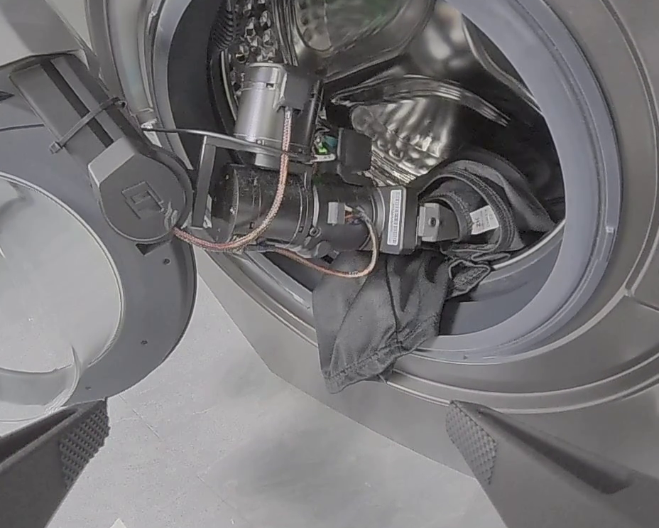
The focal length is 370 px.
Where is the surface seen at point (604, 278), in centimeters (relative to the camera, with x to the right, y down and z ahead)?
(13.1, 1.0, 15.7)

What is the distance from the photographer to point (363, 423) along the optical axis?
57.6 cm

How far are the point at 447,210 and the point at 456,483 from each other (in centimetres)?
41.0

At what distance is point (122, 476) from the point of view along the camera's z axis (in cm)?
60.9

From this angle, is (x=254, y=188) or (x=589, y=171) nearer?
(x=589, y=171)

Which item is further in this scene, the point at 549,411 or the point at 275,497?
the point at 275,497

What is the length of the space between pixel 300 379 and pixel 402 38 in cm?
52.6

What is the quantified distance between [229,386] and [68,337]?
38.0 centimetres

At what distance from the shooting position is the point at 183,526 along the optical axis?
52.1 cm

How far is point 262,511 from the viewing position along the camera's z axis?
518 mm

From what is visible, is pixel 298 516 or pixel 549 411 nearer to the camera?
pixel 549 411

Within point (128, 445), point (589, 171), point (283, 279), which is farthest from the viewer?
point (128, 445)

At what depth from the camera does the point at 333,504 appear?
0.50 metres

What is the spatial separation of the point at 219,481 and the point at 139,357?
296 mm

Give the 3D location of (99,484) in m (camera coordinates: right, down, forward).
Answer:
(-0.447, 0.469, 0.607)

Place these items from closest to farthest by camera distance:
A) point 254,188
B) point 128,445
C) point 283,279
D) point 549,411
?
point 254,188, point 549,411, point 283,279, point 128,445

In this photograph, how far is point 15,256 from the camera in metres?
0.30

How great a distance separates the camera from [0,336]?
1.150 ft

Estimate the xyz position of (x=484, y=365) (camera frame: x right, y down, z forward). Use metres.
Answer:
(0.121, 0.079, 0.280)

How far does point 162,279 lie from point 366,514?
43.0cm

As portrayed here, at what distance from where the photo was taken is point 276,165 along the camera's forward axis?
21.8cm

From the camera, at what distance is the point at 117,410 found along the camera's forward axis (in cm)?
72.1

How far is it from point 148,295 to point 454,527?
1.610ft
